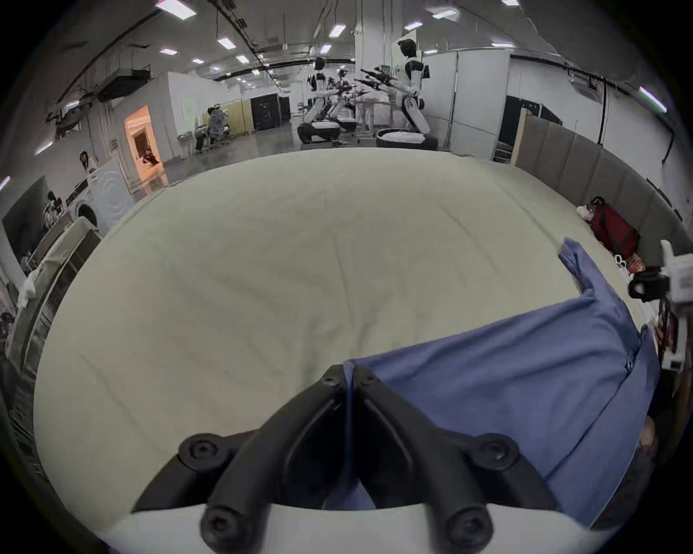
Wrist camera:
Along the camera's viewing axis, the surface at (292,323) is 0.18 m out.
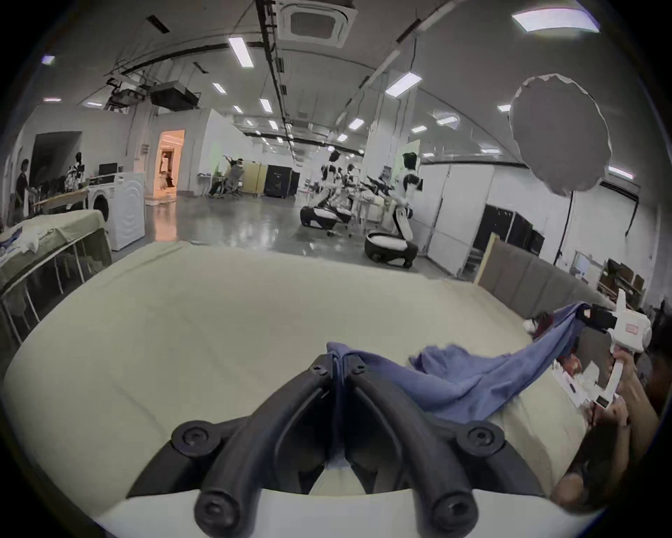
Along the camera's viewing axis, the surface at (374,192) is 2.65 m out.
